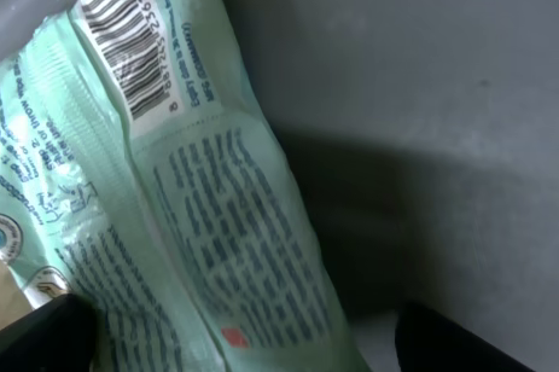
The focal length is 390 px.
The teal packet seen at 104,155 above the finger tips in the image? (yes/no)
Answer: yes
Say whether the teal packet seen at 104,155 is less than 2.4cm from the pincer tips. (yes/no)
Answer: no
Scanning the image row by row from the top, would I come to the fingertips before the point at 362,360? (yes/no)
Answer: yes
